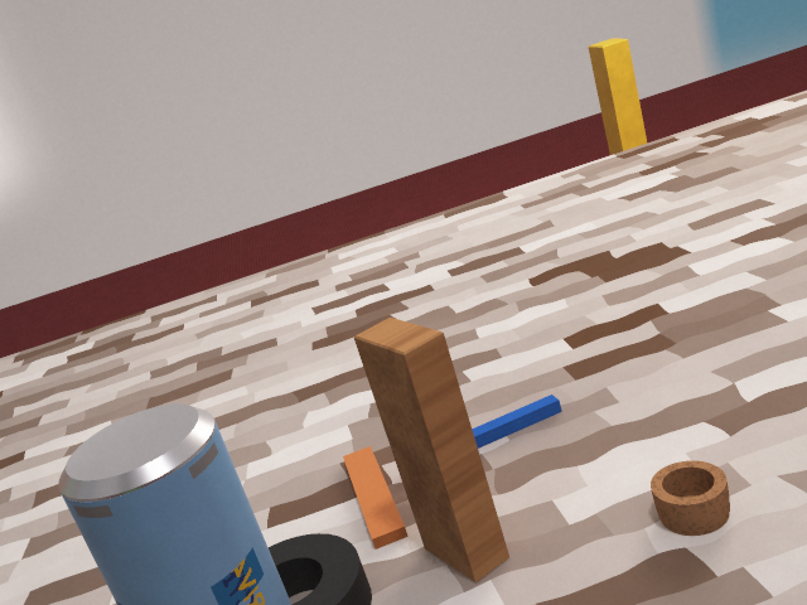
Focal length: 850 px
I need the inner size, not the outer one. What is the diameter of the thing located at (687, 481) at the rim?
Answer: about 2.2cm
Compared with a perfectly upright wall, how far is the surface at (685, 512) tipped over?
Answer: about 1 deg
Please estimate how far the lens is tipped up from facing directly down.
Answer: about 70 deg
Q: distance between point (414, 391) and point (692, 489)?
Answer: about 14.0cm
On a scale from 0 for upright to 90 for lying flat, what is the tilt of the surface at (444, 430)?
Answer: about 0 deg
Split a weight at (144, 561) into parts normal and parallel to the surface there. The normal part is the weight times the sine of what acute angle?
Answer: about 0 deg
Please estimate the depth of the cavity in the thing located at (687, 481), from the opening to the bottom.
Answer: about 1.5cm
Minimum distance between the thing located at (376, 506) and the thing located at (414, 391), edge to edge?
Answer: about 1.6cm
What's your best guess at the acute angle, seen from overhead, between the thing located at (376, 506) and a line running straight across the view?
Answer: about 76 deg
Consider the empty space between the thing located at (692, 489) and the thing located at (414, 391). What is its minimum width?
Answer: about 6.7cm
